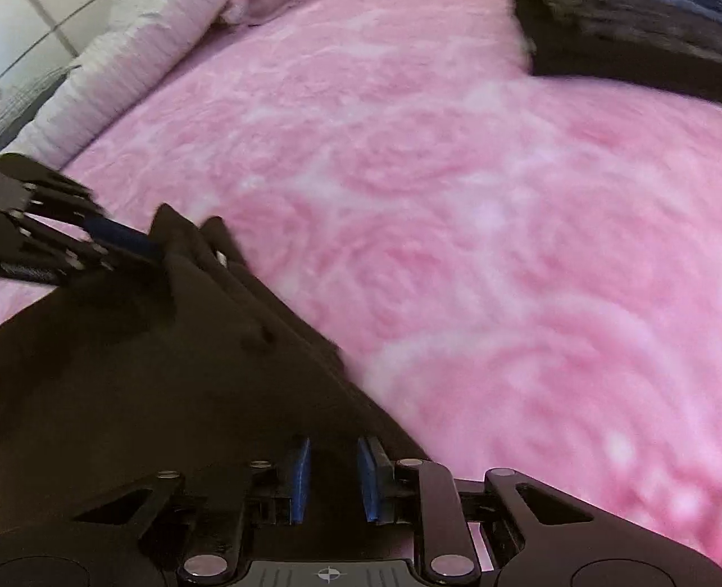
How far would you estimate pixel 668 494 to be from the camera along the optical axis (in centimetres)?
12.8

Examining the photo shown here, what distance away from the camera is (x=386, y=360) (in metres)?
0.207

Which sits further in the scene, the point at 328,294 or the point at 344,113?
the point at 344,113

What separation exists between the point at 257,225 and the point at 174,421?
0.556 feet

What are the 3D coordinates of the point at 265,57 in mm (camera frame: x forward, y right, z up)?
(535, -130, 351)

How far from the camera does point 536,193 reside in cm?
24.5

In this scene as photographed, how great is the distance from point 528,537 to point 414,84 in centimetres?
40.0

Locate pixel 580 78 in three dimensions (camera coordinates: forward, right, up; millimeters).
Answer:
(307, 200, 199)

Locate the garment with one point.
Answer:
(149, 370)

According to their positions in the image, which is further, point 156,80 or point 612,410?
point 156,80

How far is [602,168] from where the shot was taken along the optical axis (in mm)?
241

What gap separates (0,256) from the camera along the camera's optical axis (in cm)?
17.1

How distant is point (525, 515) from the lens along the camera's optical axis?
68mm

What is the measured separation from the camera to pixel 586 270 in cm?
20.2

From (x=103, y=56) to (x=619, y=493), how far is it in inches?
32.42

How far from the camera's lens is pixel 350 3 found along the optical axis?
1.917ft

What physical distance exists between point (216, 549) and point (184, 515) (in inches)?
0.77

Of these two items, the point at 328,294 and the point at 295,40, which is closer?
the point at 328,294
